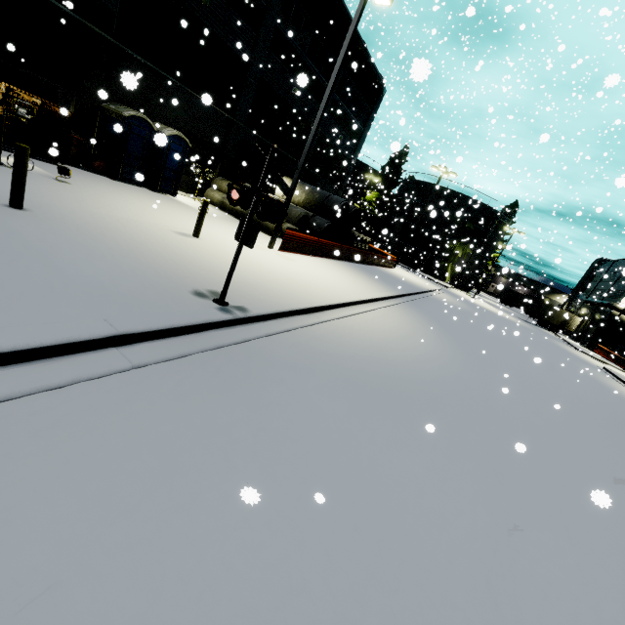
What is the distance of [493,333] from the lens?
20.0 metres

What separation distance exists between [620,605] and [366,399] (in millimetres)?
3605

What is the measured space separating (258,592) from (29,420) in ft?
7.65

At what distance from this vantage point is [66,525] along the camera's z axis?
6.92 ft

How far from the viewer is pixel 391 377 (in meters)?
6.70

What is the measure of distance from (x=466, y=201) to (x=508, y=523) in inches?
1902

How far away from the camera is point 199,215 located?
948cm

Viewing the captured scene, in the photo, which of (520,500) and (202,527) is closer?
(202,527)

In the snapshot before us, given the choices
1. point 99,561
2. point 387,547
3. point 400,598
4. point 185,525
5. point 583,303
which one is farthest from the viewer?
point 583,303

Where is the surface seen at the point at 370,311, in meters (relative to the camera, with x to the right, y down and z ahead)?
(2.15, -0.05, 11.58)

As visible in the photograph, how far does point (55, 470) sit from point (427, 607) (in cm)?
318

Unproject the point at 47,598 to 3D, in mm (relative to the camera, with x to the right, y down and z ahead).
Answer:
(-1504, 1620, 1772)

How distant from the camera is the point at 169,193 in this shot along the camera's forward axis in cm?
1594

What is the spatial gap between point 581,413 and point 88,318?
1411 centimetres

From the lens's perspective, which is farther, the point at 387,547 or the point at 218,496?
the point at 387,547

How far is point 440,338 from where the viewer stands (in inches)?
484

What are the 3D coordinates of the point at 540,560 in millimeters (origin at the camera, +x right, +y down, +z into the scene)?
(2638, 2864, 3615)

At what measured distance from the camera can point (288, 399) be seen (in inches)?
175

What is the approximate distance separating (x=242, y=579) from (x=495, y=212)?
5292cm

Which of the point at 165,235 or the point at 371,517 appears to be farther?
the point at 165,235

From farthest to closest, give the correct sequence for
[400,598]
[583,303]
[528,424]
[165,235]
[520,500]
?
[583,303], [165,235], [528,424], [520,500], [400,598]

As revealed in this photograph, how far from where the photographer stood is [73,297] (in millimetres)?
4082

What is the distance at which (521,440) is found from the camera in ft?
21.4
